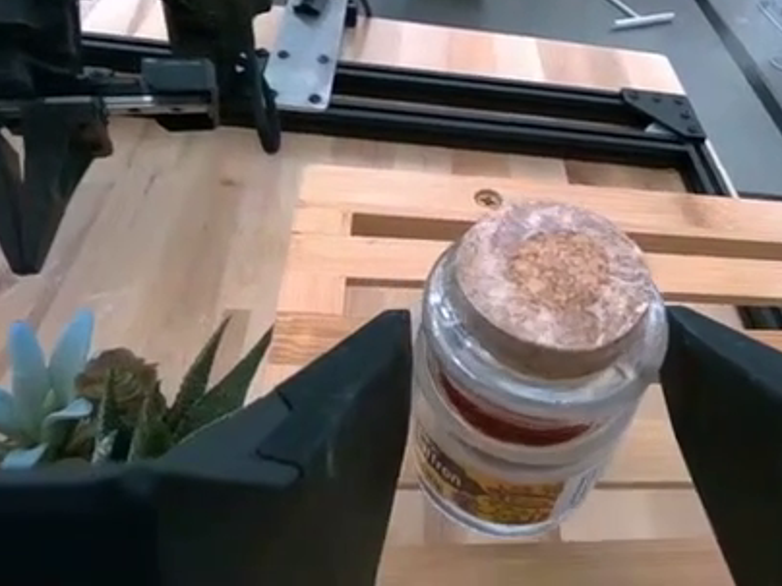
Q1. Is the small potted succulent at (84, 410) lost if only the right half of the frame is kept?
(a) no
(b) yes
A1. (b)

Q2. Trimming a strip off just one side edge, which side, right or left, would you crop to cut out the small potted succulent at (84, 410) but keep the tiny cork-topped jar at (537, 380)?
(a) right
(b) left
A2. (b)

Q3. If the camera may only move in a straight line, which of the small potted succulent at (84, 410) or the tiny cork-topped jar at (537, 380) is the longer trip to bump?
(a) the tiny cork-topped jar
(b) the small potted succulent
A3. (b)

